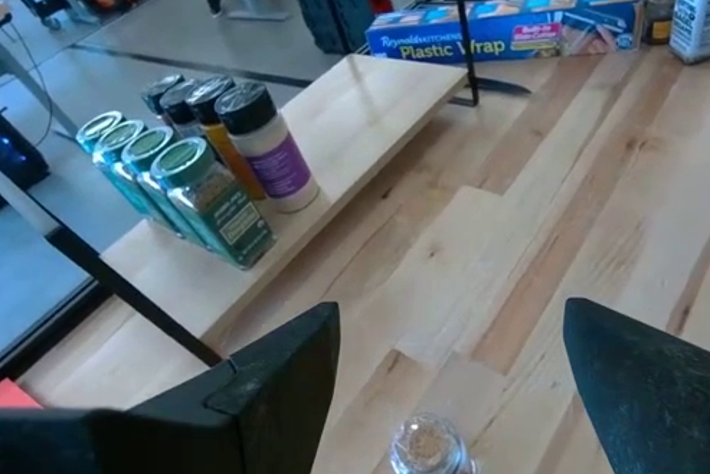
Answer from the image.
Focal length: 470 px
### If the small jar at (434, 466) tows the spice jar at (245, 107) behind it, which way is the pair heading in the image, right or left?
right

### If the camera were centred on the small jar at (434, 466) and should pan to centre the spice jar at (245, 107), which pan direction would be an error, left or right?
right

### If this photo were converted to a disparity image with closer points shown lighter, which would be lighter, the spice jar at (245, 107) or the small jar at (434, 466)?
the small jar

